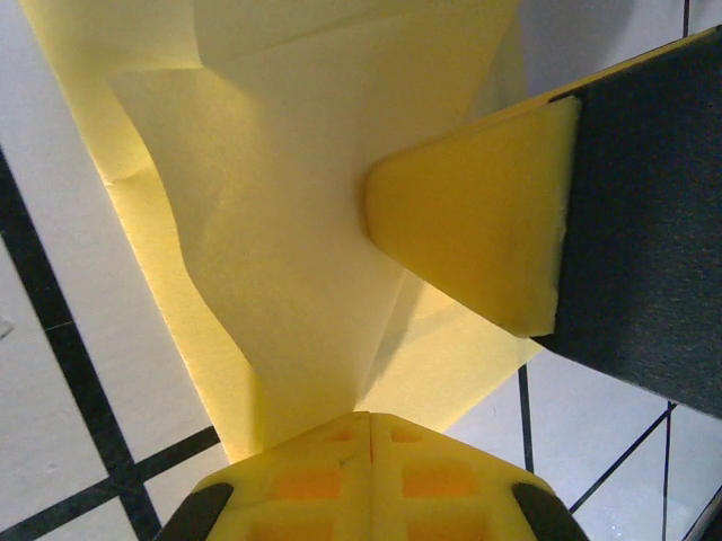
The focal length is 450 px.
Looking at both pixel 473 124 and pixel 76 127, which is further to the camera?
pixel 473 124

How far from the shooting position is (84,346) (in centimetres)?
6.6

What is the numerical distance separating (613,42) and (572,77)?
0.075ft

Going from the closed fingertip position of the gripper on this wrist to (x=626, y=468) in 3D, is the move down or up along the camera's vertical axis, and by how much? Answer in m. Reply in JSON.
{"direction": "down", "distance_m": 0.048}

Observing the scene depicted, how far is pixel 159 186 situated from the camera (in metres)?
0.068

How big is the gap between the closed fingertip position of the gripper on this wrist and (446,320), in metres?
0.034

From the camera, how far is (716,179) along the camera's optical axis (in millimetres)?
47

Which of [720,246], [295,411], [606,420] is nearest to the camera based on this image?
[720,246]

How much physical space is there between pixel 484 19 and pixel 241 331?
0.281 ft

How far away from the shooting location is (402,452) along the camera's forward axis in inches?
2.89

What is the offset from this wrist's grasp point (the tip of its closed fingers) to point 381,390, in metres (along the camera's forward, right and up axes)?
(0.007, 0.004, 0.008)

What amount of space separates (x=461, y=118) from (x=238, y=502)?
0.087 meters

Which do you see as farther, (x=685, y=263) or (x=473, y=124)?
(x=473, y=124)

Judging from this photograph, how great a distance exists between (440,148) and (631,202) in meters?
0.028

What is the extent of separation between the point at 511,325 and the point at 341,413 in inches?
1.77

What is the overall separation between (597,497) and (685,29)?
175 mm

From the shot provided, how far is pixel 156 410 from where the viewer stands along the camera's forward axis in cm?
7.3

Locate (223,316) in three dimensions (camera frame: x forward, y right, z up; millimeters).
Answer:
(77, -23, -7)

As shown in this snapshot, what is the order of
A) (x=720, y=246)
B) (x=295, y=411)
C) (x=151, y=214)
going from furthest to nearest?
(x=295, y=411), (x=151, y=214), (x=720, y=246)

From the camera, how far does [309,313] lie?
8.7 centimetres

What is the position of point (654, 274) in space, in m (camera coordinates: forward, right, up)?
(0.053, 0.035, 0.000)

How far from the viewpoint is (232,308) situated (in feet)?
0.255

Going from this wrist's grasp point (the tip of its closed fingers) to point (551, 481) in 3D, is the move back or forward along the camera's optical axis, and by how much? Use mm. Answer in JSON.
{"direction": "forward", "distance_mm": 58}

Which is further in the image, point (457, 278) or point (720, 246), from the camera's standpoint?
point (457, 278)

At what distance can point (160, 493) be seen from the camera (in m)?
0.076

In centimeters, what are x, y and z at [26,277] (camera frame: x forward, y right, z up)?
(6.1, -4.6, -0.1)

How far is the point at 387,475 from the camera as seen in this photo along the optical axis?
67 mm
